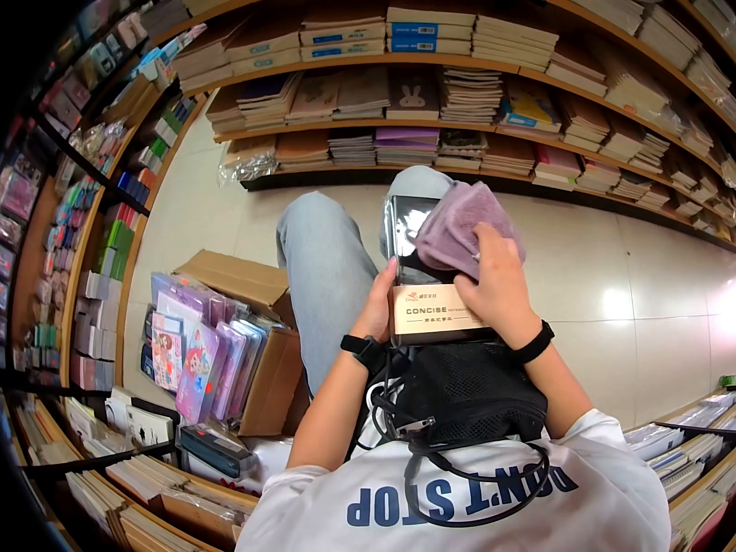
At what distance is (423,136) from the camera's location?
752mm

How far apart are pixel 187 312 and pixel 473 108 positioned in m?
0.872

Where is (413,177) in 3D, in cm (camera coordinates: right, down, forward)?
(7.2, -16.5, 44.6)

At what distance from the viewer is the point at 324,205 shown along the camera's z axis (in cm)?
44.8

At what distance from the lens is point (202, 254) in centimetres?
79.0

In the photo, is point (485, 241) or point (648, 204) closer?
point (485, 241)

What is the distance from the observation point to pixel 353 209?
853 mm

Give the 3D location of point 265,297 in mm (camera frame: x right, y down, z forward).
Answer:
(-250, 49, 650)

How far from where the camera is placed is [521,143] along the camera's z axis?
753 millimetres

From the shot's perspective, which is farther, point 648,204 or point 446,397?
point 648,204

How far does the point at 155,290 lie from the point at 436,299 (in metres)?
0.669

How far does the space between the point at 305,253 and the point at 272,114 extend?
53.9cm

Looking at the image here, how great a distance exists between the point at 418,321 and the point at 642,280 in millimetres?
1205

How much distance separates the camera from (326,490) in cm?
22.9

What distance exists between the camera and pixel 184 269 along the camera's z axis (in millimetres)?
696

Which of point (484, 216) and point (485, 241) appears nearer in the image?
point (485, 241)

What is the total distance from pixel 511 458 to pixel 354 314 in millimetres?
283

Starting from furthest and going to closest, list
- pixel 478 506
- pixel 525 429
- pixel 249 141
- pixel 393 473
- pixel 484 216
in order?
pixel 249 141 > pixel 484 216 > pixel 525 429 > pixel 393 473 > pixel 478 506

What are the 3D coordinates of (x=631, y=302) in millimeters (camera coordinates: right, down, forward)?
(1066, 94, 770)

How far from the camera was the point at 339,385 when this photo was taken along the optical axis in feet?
1.131

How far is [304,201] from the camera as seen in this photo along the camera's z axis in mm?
456

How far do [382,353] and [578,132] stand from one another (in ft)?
2.750

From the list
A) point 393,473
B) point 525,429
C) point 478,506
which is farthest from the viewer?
point 525,429
